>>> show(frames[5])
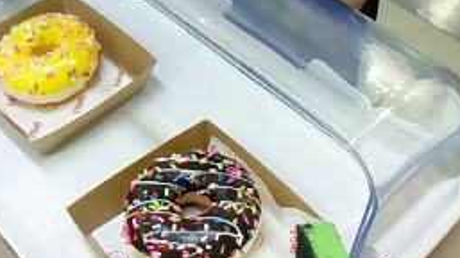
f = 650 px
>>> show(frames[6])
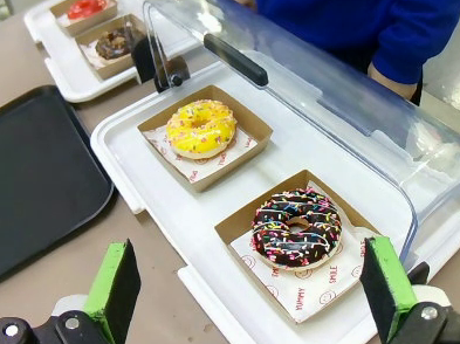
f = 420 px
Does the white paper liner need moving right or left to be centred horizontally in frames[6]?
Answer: Left.
